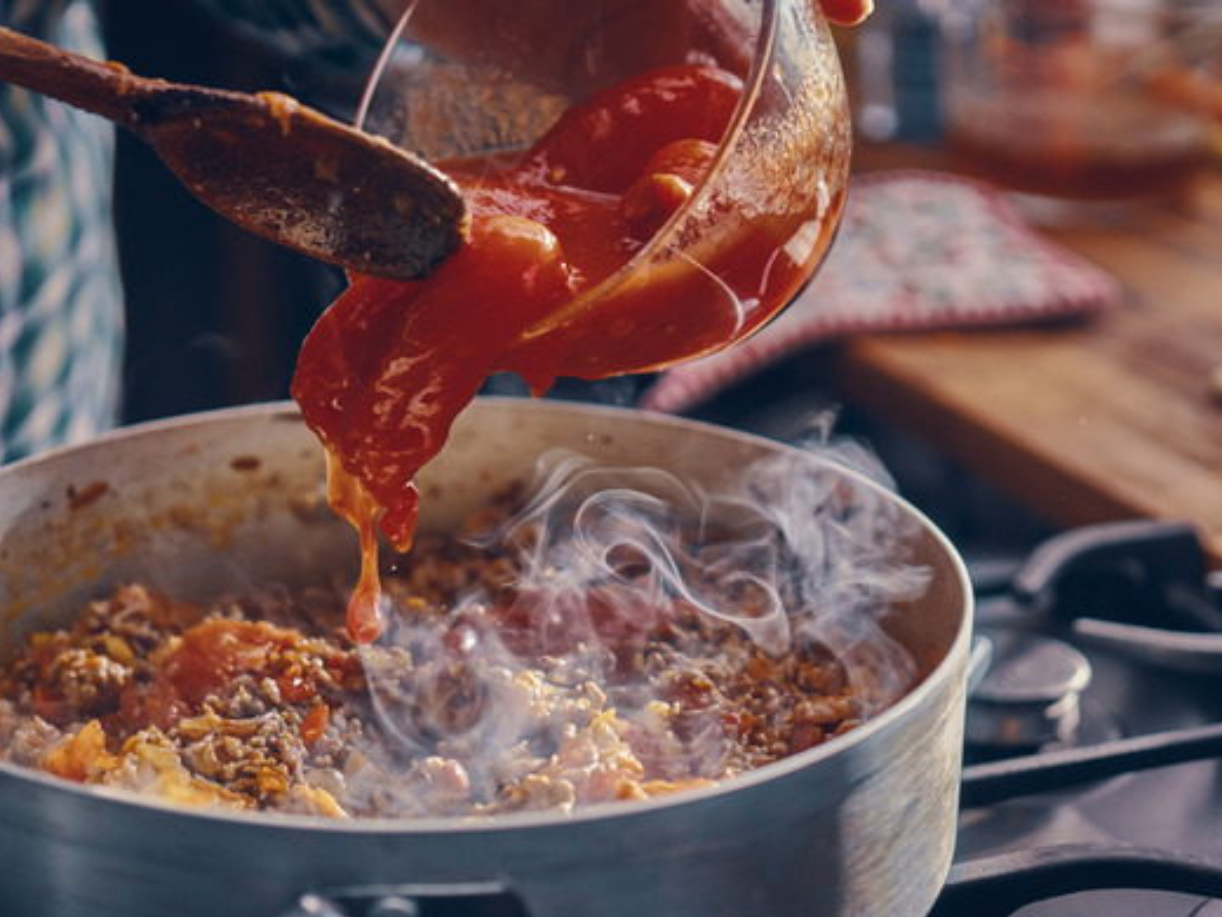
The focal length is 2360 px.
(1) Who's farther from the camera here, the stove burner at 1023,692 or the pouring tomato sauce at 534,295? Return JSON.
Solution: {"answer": "stove burner"}
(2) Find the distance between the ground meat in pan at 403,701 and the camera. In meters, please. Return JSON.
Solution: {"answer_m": 0.608}
